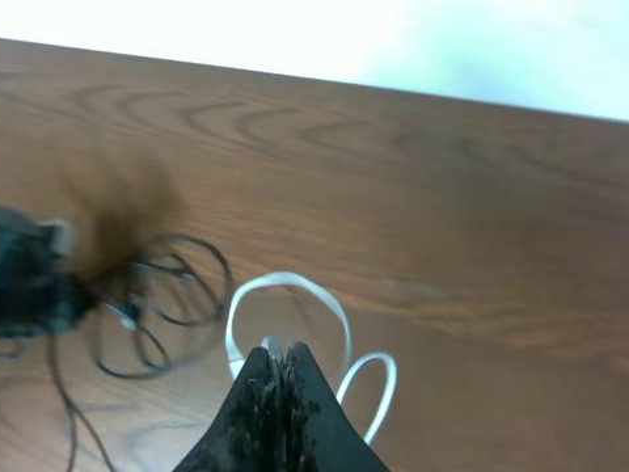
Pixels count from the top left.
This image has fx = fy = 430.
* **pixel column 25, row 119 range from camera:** 67.0cm
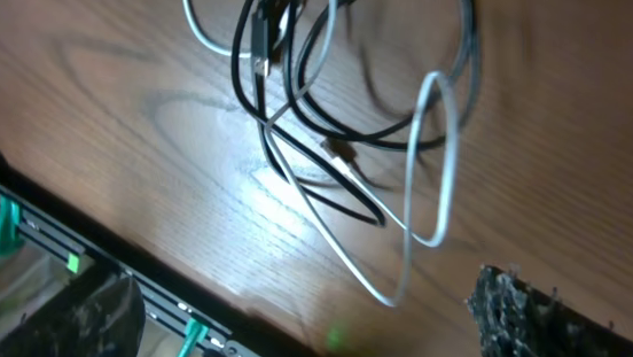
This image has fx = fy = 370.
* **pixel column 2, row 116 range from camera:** 35.3cm
